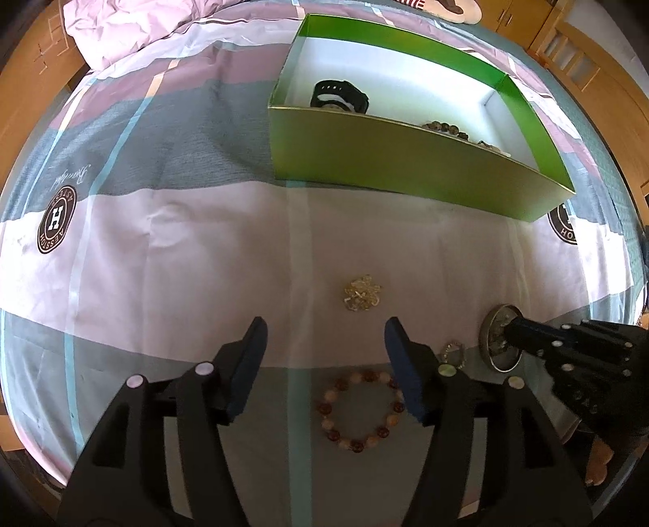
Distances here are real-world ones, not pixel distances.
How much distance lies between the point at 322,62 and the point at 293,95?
0.10 meters

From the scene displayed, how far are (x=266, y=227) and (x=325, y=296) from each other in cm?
6.1

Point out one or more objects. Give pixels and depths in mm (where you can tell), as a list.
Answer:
- black watch [340,95]: 214 mm
- green box [405,170]: 161 mm
- bed [182,251]: 155 mm
- gold trinket [362,292]: 151 mm
- beaded bracelet [359,409]

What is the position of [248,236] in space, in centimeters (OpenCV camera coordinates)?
(-5.2, -1.5, 16.4)

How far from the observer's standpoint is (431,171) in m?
0.16

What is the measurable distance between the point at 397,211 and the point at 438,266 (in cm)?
5.2

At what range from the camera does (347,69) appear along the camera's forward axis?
240mm

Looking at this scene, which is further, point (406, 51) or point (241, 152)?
point (406, 51)

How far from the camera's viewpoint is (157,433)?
51 millimetres

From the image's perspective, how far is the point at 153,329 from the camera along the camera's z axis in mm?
136

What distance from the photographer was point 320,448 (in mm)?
125

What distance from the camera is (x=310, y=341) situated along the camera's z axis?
0.486 feet

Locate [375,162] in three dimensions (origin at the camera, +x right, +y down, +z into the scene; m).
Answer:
(0.034, -0.064, 0.156)

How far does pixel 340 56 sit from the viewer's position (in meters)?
0.23

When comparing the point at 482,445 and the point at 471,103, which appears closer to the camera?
the point at 482,445

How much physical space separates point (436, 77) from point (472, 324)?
297 mm

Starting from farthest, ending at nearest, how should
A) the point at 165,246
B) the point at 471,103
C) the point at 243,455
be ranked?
the point at 471,103, the point at 165,246, the point at 243,455

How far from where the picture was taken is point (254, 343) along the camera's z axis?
0.321 ft
